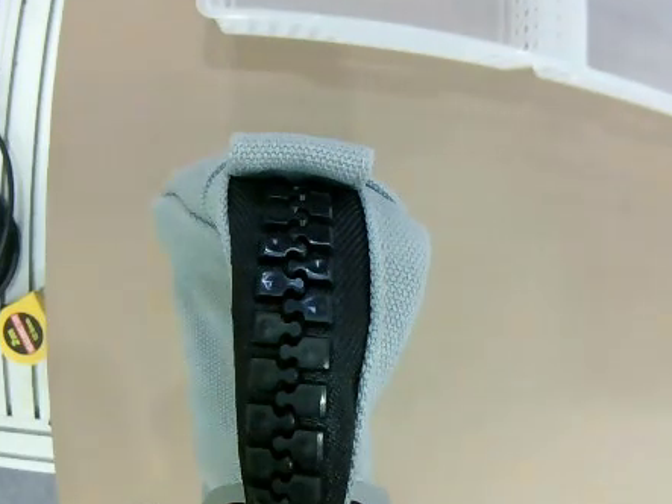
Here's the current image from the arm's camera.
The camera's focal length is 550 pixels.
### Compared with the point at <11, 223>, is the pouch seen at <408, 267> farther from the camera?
No.

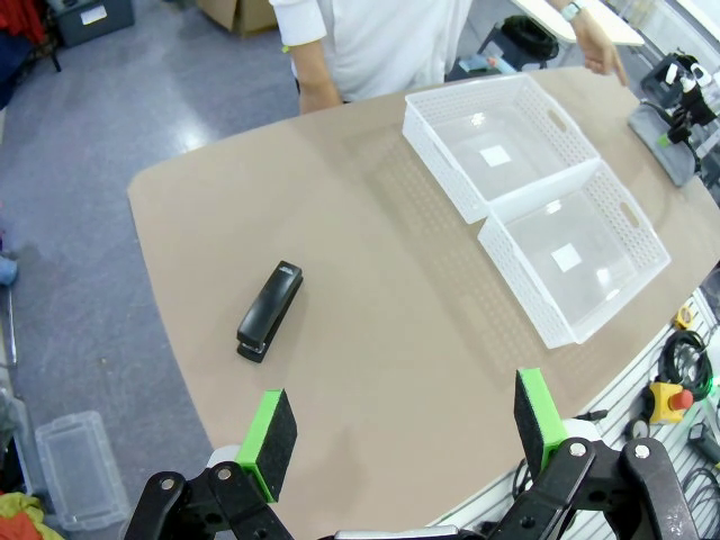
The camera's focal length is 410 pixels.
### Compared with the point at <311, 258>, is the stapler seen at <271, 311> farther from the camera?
No.

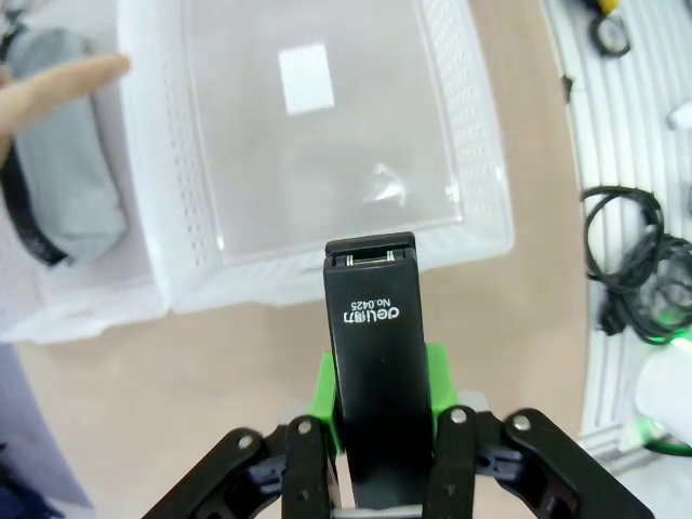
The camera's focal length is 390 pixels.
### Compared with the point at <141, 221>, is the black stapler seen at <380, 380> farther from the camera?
No.

